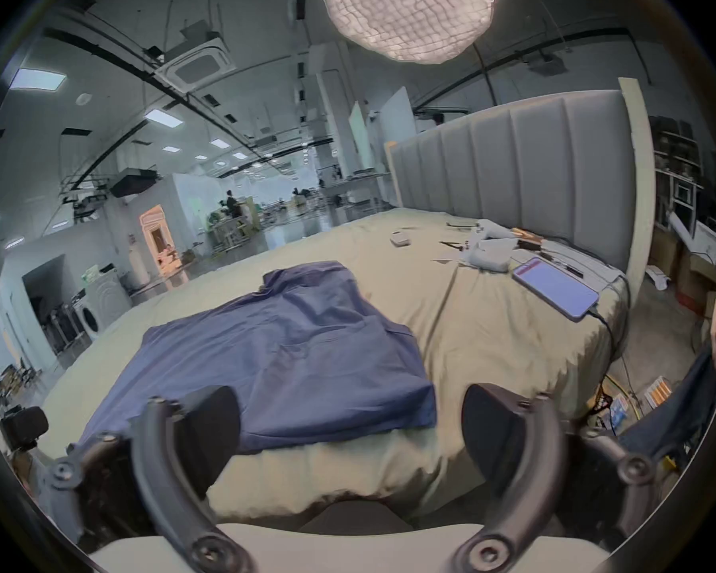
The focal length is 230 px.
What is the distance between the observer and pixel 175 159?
5.03 m

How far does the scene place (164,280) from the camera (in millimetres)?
4695

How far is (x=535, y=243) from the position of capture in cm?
39.6

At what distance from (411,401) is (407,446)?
0.04 m

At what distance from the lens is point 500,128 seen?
0.42m

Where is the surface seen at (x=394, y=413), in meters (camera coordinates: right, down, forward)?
(0.033, 0.112, 0.177)

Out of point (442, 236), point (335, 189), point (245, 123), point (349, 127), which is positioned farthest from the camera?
point (245, 123)

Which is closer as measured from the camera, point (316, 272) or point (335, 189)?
point (316, 272)

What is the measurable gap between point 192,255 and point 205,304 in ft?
22.56

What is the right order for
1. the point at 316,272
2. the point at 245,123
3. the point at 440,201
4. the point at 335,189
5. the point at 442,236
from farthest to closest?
the point at 245,123 → the point at 335,189 → the point at 440,201 → the point at 442,236 → the point at 316,272

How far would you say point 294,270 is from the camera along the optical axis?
54.4 cm

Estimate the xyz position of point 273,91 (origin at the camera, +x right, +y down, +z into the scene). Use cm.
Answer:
(-281.6, -661.0, 538.1)

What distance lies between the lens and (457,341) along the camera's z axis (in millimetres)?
264

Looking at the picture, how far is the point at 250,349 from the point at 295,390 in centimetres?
16.9

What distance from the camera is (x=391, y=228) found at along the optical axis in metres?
0.83

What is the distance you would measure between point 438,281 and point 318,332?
0.770 feet

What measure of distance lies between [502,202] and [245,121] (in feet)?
28.61

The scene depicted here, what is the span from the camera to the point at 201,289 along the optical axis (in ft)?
2.59

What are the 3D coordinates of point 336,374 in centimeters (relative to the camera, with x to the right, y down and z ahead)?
(-2.3, 9.9, 23.9)

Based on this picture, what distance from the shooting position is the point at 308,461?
0.542 feet

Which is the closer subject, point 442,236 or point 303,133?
point 442,236

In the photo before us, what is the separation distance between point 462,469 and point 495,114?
2.381ft

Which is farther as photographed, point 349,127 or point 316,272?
point 349,127
